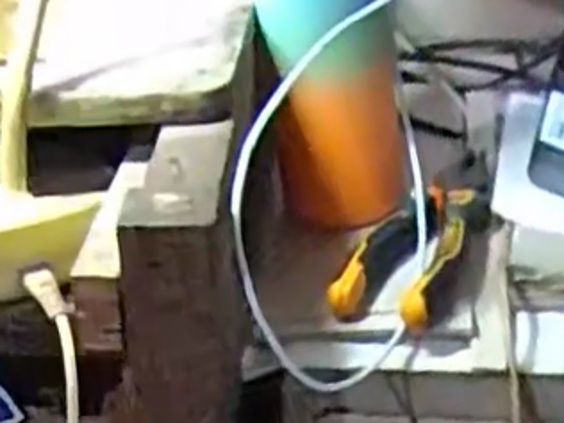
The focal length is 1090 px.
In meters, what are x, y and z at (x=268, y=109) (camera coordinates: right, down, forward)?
(-0.006, -0.045, 0.488)

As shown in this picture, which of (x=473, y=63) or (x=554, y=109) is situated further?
(x=473, y=63)

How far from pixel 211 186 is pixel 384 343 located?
0.140 metres

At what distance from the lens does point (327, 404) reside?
561 mm

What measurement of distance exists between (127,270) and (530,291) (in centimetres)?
23.9

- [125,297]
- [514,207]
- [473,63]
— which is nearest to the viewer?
[125,297]

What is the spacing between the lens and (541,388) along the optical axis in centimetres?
54.7

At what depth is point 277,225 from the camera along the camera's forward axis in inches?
25.63

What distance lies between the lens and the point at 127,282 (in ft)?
1.505

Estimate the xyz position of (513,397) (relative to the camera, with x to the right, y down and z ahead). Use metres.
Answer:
(0.115, 0.092, 0.549)

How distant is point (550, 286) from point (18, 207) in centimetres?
28.0

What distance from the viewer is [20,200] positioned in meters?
0.534

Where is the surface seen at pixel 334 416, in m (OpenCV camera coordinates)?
(0.027, 0.106, 0.564)

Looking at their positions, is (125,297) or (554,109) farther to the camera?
(554,109)

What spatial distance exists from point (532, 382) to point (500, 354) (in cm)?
2.4

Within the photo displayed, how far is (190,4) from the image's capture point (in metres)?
0.777

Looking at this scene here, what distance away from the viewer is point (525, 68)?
80.6 centimetres

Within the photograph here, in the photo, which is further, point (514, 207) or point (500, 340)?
point (514, 207)

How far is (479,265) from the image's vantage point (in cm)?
57.2

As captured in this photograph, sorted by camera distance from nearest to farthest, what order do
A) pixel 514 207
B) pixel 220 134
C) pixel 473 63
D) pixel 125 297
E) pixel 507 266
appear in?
pixel 125 297 < pixel 220 134 < pixel 507 266 < pixel 514 207 < pixel 473 63

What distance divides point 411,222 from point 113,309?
0.657ft

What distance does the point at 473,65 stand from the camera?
0.844 metres

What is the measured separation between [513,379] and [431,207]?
12.2cm
